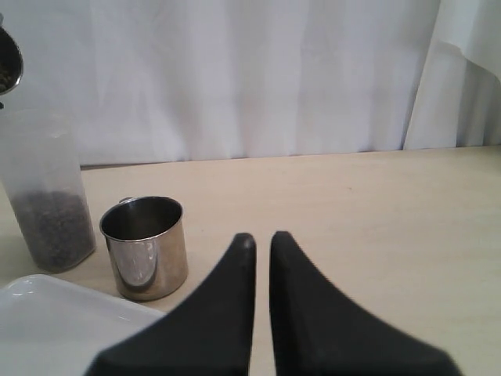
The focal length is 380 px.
4 centimetres of clearance, enough for the mug at column 142, row 229? (Y/N) N
From the camera, how far is the mug at column 142, row 229 in centimetres? Digits only. 44.1
Looking at this picture, how long is the mug at column 142, row 229 in centimetres? Digits only. 11.0
How much is the distance from the mug at column 142, row 229 to the container at column 41, row 178 in centimetres? Digits only. 11.6
